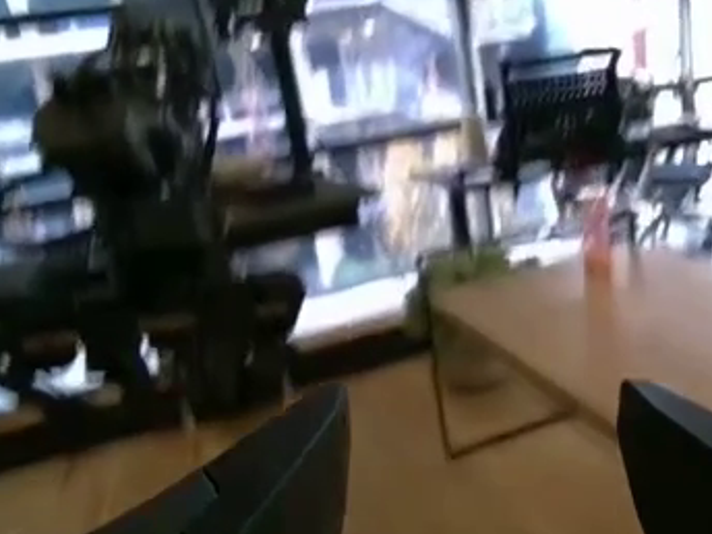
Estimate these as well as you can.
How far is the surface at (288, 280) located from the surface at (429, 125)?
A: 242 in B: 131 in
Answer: B
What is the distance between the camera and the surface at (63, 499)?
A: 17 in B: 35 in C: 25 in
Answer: C
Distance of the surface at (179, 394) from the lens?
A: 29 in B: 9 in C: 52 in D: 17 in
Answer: A
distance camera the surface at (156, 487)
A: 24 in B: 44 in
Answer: A
